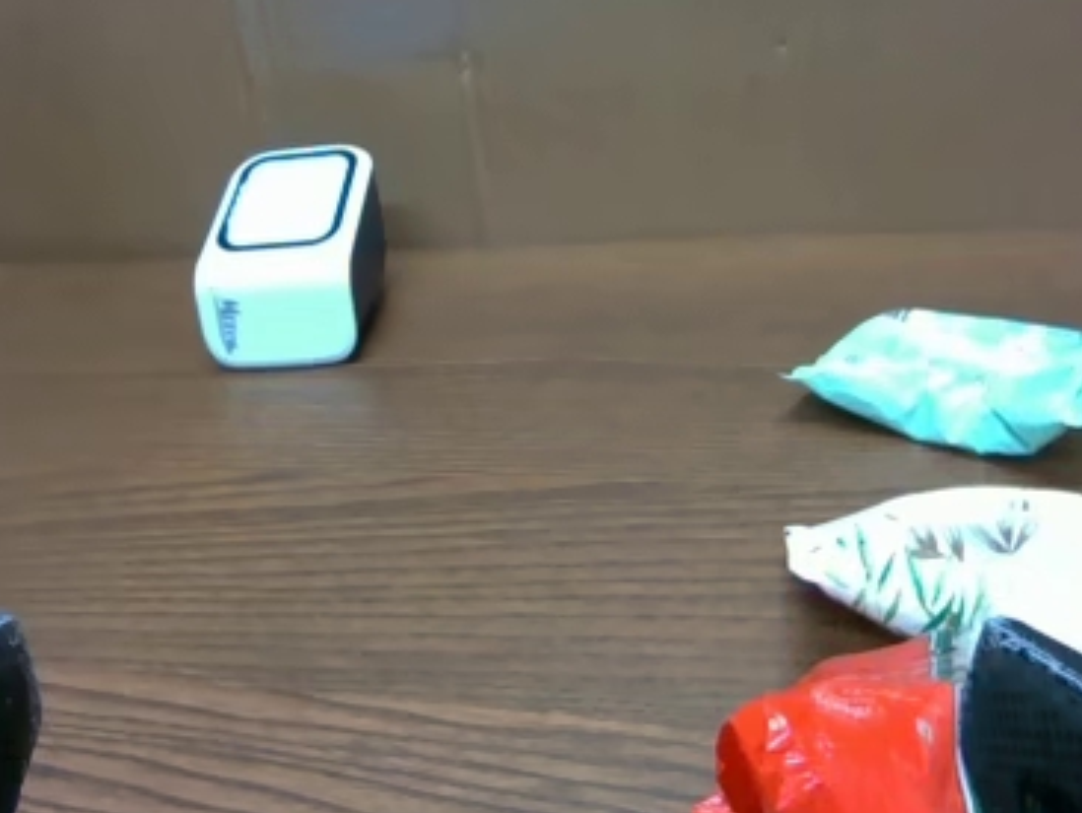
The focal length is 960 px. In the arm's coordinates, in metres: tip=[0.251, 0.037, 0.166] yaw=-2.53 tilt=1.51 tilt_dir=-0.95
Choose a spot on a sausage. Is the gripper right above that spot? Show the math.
Sausage: pixel (829, 761)
Where the gripper would land: below the image
Error right in the image ~ 0.060 m
Error up in the image ~ 0.077 m
Image right, in the arm's axes = (cos(yaw), sin(yaw)) = (cos(-2.53), sin(-2.53)) = (-0.819, -0.574)
Image up, in the arm's axes = (-sin(yaw), cos(yaw)) = (0.574, -0.819)
Move = error right * image right + error up * image up = 0.060 * (-0.819, -0.574) + 0.077 * (0.574, -0.819) = (-0.005, -0.098) m
Goal = tip + move = (0.251, 0.037) + (-0.005, -0.098) = (0.246, -0.061) m
Distance to move = sqrt((-0.005)**2 + (-0.098)**2) = 0.098 m
Lined up (within 0.02 m)? 0.098 >= 0.02, so no
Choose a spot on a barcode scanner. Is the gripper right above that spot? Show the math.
Barcode scanner: pixel (288, 255)
Where the gripper would land: below the image
Error right in the image ~ -0.130 m
Error up in the image ~ 0.403 m
Image right, in the arm's axes = (cos(yaw), sin(yaw)) = (cos(-2.53), sin(-2.53)) = (-0.819, -0.574)
Image up, in the arm's axes = (-sin(yaw), cos(yaw)) = (0.574, -0.819)
Move = error right * image right + error up * image up = -0.130 * (-0.819, -0.574) + 0.403 * (0.574, -0.819) = (0.338, -0.255) m
Goal = tip + move = (0.251, 0.037) + (0.338, -0.255) = (0.589, -0.218) m
Distance to move = sqrt(0.338**2 + (-0.255)**2) = 0.423 m
Lined up (within 0.02 m)? 0.423 >= 0.02, so no
